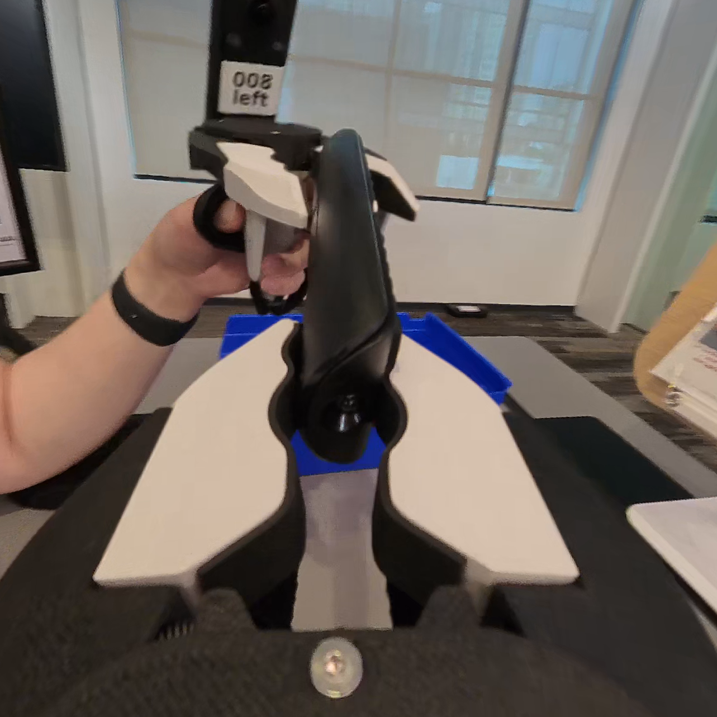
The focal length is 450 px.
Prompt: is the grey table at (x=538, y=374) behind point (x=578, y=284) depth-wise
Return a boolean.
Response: False

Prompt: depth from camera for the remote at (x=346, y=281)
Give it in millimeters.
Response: The remote at (x=346, y=281) sits about 105 millimeters away.

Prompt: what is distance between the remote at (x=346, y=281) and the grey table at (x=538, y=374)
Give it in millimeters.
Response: Roughly 704 millimeters.

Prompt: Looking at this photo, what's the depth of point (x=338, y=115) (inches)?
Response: Roughly 105.9 inches from the viewpoint.

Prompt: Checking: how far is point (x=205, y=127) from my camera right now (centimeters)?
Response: I'd say 24.8 centimeters.

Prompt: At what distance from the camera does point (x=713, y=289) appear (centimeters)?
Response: About 40.7 centimeters from the camera.

